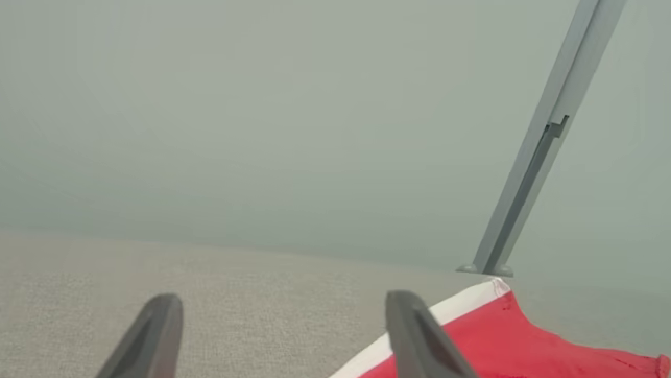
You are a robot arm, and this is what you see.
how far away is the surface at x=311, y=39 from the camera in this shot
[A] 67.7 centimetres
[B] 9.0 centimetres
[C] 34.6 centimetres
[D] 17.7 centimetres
[A]
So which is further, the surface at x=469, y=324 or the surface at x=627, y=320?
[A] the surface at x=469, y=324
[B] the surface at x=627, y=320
[B]
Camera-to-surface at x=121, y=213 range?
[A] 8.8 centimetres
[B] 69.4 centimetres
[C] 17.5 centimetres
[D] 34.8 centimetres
[B]
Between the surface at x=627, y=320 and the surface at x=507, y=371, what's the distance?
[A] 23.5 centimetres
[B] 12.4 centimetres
[A]
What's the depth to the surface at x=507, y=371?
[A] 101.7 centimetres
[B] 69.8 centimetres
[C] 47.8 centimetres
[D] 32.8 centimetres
[D]
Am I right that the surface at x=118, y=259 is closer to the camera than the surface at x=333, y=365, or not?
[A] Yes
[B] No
[B]
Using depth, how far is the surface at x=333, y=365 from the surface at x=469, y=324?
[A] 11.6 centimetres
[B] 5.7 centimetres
[A]
